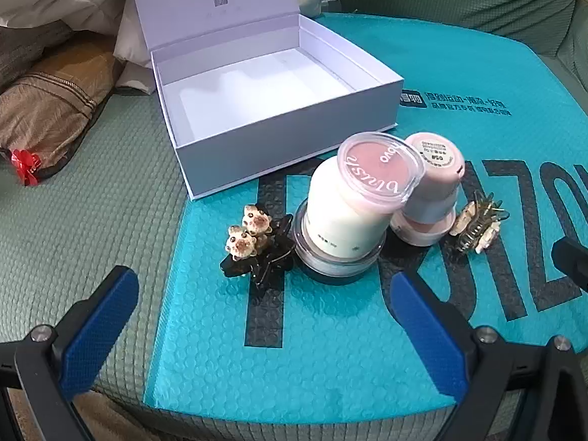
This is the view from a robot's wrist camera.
Looking at the white jar @ <357, 188> and the white box, the one further back is the white box.
The true length of the white jar @ <357, 188>, not its pixel size, is 8.1 cm.
